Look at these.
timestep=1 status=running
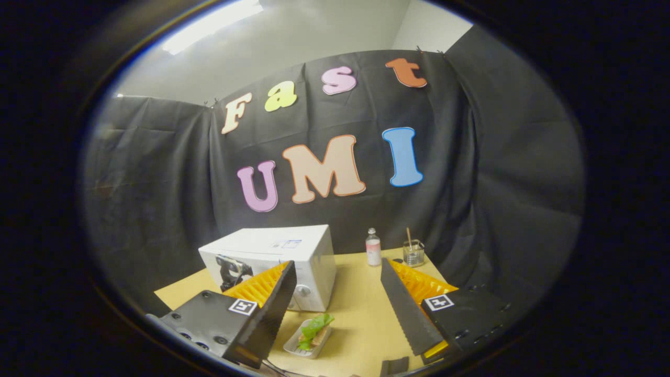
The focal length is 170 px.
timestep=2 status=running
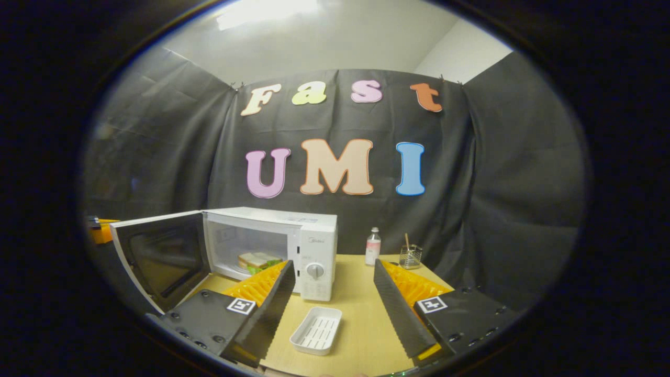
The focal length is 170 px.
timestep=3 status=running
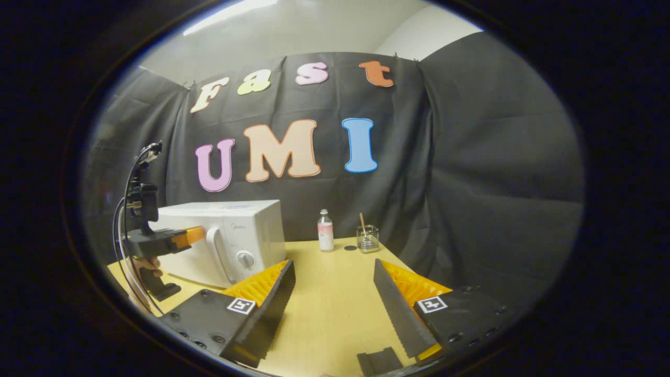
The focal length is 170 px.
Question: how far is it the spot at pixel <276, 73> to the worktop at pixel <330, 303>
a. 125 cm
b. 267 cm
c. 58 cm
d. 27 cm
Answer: a

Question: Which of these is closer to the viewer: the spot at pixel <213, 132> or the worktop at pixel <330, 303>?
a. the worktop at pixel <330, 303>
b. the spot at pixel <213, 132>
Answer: a

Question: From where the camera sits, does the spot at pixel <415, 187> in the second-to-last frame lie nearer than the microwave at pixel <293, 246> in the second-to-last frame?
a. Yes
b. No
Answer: b

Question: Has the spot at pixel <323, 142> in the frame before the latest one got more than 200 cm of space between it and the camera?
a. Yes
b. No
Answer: b

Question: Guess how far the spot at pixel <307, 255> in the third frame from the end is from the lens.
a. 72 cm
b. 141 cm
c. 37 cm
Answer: c

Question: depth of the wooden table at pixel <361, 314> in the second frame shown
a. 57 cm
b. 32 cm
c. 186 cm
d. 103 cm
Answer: b

